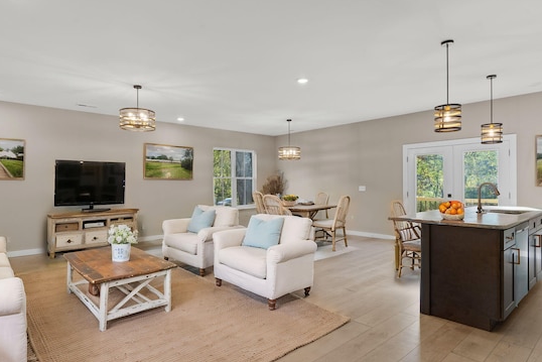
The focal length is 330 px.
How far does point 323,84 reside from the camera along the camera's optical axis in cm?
460

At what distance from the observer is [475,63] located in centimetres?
382

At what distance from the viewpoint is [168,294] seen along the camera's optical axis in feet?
10.4

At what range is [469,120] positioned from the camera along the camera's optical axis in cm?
585

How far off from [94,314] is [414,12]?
12.5 ft

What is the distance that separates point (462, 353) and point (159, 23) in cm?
357

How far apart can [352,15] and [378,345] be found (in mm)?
2642

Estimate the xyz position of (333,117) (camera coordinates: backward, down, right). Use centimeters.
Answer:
(-696, -135, 133)

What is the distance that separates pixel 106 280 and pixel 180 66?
8.11 feet

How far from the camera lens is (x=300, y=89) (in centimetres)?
486

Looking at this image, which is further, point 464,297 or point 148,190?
point 148,190

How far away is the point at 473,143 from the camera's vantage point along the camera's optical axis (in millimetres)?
5804

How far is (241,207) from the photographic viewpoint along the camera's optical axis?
345 inches

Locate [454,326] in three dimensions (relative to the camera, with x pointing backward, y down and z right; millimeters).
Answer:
(-2929, 1266, 1604)

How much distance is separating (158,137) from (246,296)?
184 inches

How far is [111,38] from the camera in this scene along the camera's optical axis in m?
3.06

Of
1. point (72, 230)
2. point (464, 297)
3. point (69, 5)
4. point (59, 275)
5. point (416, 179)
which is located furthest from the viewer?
point (416, 179)

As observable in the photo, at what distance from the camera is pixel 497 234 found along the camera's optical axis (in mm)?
2765

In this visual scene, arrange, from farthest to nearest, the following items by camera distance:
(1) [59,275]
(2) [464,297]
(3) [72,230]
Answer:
(3) [72,230] → (1) [59,275] → (2) [464,297]

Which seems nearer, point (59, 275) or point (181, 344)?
point (181, 344)

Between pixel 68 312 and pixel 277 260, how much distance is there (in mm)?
2082

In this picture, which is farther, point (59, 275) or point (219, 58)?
point (59, 275)

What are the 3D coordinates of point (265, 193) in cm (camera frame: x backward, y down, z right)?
(-906, 33, -16)
